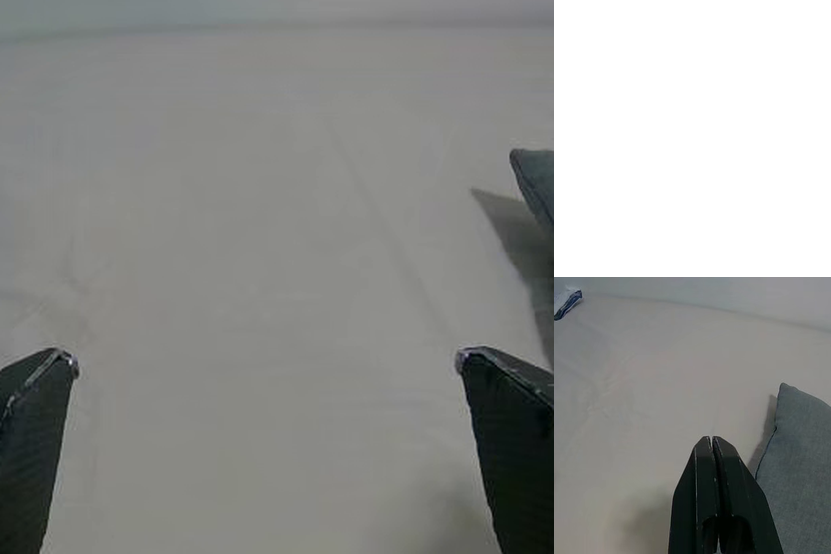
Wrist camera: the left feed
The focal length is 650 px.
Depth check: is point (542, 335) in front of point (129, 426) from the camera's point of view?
No.

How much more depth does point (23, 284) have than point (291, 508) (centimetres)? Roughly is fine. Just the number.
12

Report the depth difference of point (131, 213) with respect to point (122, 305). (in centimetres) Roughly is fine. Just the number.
8

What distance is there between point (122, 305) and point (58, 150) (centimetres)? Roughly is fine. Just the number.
23

